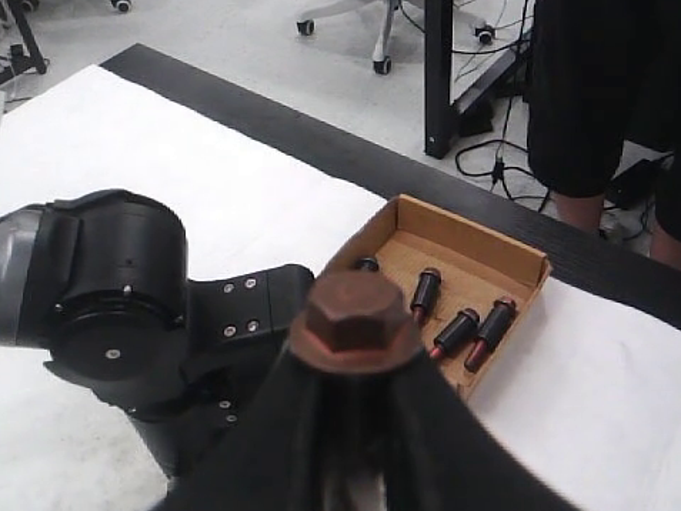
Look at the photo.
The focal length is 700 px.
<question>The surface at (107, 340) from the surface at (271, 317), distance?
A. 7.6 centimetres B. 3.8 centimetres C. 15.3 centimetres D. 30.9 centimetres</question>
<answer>A</answer>
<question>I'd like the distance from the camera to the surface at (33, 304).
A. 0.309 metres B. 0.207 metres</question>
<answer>A</answer>
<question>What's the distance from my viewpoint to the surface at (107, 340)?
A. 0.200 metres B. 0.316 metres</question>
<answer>B</answer>
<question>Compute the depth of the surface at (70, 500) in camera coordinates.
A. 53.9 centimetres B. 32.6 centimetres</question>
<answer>A</answer>
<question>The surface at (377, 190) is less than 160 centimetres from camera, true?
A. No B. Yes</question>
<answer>B</answer>
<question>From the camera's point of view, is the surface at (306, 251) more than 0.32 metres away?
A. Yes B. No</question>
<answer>A</answer>
